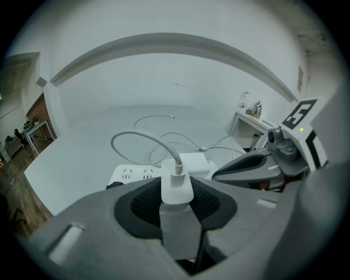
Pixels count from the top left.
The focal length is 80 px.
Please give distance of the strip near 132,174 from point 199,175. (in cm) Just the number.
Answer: 11.7
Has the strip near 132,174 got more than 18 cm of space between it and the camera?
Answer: no
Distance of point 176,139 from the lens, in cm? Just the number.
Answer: 30.5
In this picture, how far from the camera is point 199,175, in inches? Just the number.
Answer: 5.2
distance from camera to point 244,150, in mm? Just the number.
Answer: 1360
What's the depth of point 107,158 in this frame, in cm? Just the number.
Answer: 19.9
